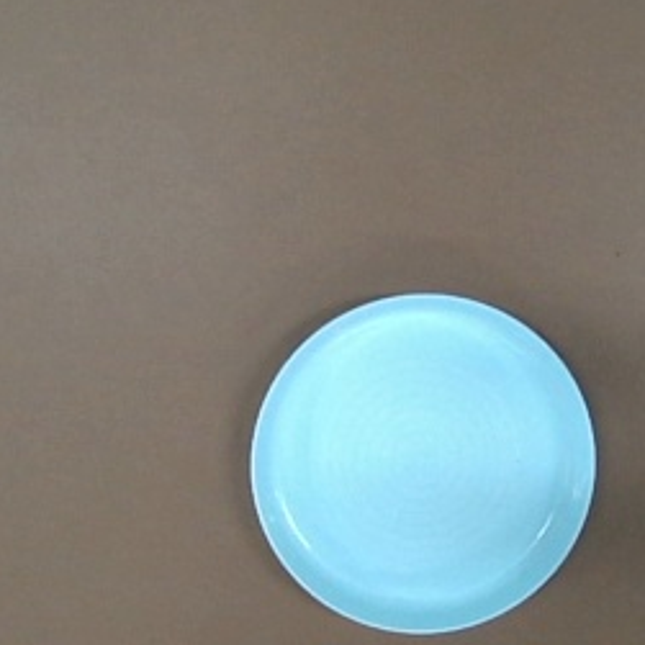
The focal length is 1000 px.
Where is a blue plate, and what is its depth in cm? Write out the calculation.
Pixel: (417, 463)
Opposite edges: (250, 463), (594, 463)
Apparent size = 594 - 250 = 344 px
True size ≈ 18.7 cm
Depth = focal length * true size / apparent size = 1000 * 18.7 / 344 = 54.4 cm
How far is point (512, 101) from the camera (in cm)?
53.9
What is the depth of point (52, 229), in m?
0.54
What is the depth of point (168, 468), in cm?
55.3
